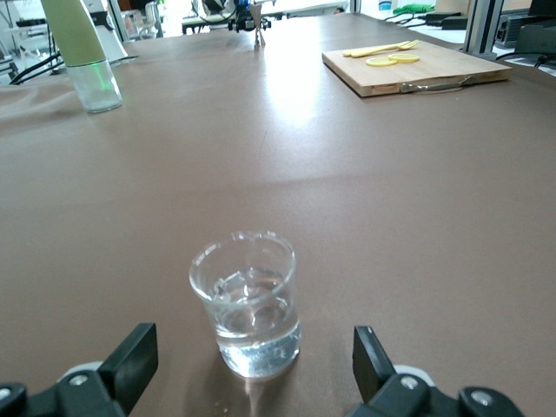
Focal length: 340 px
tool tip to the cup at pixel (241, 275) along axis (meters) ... 0.048
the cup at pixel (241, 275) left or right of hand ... left
